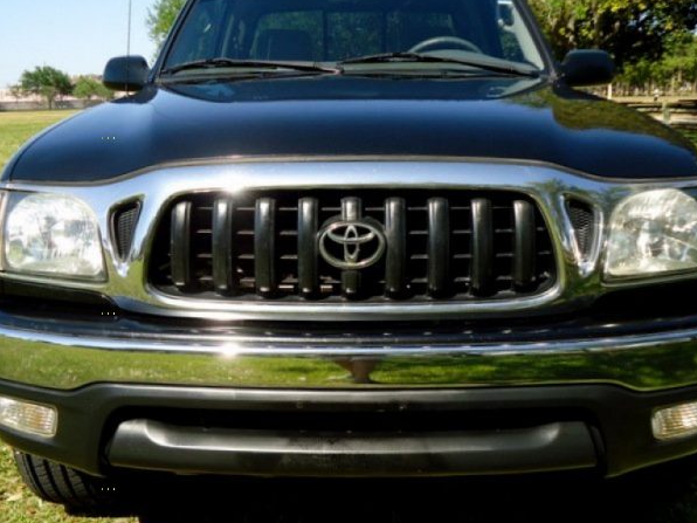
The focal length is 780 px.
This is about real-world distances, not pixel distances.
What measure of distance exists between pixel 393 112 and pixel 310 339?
0.71m

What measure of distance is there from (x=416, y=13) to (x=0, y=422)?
229cm

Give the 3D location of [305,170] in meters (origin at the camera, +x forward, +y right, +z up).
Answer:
(1.89, -0.10, 0.22)

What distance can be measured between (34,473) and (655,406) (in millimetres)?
1829

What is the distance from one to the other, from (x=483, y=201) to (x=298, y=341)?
0.57m

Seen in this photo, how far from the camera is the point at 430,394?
1.84 meters

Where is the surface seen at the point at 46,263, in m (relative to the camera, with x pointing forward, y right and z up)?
(2.03, -0.80, -0.01)

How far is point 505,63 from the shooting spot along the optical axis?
301 centimetres

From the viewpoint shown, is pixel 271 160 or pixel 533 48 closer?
pixel 271 160

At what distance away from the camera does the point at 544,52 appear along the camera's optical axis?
3.19 m

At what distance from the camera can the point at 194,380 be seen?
1842 mm

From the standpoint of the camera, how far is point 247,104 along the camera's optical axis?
2317mm

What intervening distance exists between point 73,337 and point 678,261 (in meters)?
1.55

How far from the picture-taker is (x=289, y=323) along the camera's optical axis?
1919 millimetres

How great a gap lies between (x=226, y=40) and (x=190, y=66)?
0.42 m

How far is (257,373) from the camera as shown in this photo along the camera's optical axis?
183 cm

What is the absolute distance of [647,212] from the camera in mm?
1996

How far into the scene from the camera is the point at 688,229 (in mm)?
2032

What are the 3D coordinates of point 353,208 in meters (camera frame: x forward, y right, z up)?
(1.89, 0.01, 0.13)

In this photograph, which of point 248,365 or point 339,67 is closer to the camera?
point 248,365

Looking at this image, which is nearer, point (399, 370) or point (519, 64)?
point (399, 370)
